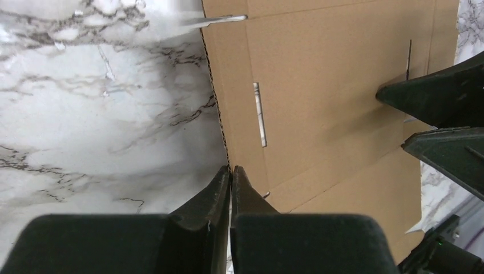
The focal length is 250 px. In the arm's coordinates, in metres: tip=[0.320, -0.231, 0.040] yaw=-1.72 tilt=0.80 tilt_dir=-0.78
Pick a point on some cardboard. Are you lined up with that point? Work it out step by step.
Cardboard: pixel (319, 51)
Spot straight below the gripper: (213, 159)
Error right in the image ≈ 0.093 m
Error up in the image ≈ 0.075 m
Image right, in the arm's axes = (cos(yaw), sin(yaw)) = (cos(-1.72), sin(-1.72)) = (-0.149, -0.989)
Image up, in the arm's axes = (-sin(yaw), cos(yaw)) = (0.989, -0.149)
Move = error right × image right + error up × image up = 0.093 × (-0.149, -0.989) + 0.075 × (0.989, -0.149) = (0.060, -0.103) m
Target = tip + move = (0.320, -0.231) + (0.060, -0.103) = (0.380, -0.334) m
Length of the move = √(0.060² + (-0.103)²) = 0.119 m
Lined up (within 0.02 m)? 0.119 ≥ 0.02, so no
